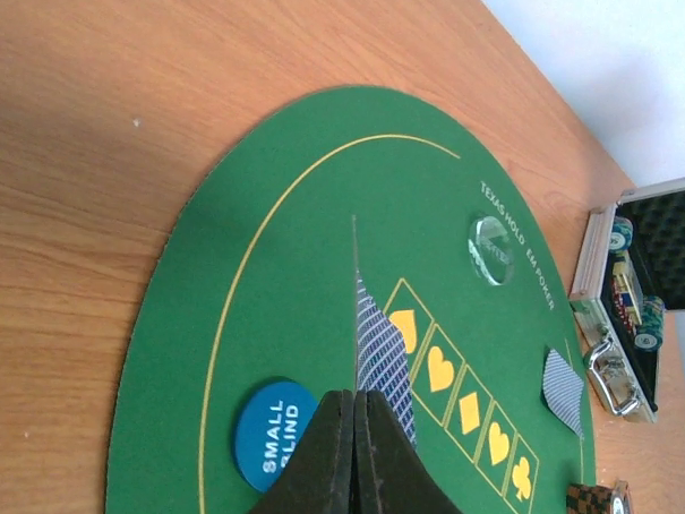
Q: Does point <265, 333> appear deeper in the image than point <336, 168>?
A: No.
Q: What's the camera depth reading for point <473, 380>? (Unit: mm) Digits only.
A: 330
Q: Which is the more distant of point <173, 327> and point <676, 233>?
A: point <676, 233>
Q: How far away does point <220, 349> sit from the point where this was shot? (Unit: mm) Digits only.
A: 197
